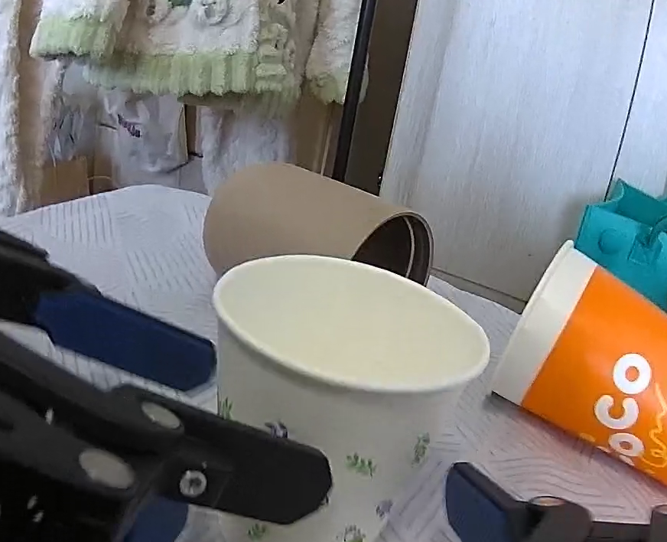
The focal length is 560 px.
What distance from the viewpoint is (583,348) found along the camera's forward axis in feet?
0.703

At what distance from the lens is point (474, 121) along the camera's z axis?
844 millimetres

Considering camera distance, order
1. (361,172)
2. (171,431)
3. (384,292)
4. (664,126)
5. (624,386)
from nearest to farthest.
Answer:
(171,431) → (384,292) → (624,386) → (664,126) → (361,172)

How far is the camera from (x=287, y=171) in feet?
0.967

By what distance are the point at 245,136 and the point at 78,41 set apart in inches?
17.92

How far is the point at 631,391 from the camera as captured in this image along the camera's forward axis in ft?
0.674

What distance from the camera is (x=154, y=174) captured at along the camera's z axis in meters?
1.299

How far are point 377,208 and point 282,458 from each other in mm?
171

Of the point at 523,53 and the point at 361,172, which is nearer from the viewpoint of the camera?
the point at 523,53

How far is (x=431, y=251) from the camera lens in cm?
28.5

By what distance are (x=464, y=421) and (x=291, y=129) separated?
826mm

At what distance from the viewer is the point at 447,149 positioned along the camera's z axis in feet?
2.868

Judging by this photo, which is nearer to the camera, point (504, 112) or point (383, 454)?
point (383, 454)

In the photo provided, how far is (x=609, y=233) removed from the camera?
61.8cm

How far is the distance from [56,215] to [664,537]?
0.395 m

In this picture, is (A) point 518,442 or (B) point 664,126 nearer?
(A) point 518,442

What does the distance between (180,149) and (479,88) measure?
0.700 meters

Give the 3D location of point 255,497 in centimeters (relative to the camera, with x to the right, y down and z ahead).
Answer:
(-1.4, 4.0, 9.5)

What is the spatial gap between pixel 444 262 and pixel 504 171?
183 mm

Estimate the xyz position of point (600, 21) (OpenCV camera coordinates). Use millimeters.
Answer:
(390, -379, 717)

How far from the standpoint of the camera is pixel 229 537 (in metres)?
0.157

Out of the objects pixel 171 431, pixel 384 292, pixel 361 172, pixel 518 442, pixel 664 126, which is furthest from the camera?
pixel 361 172

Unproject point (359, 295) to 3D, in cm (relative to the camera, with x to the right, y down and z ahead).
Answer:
(0.7, 0.7, 15.9)
